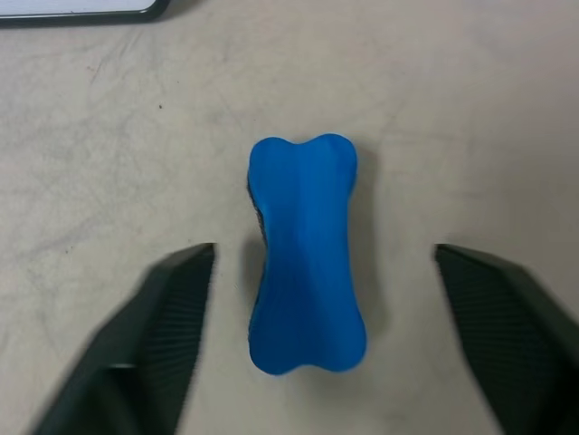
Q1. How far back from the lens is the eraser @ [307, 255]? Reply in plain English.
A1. 10.6 cm from the camera.

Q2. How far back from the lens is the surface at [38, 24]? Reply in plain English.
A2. 13.5 cm from the camera.

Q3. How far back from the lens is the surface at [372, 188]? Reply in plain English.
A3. 12.7 cm from the camera.

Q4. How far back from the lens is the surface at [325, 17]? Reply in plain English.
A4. 14.1 cm from the camera.

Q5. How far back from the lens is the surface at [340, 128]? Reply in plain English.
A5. 13.2 cm from the camera.

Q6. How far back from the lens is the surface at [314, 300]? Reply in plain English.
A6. 10.2 cm from the camera.

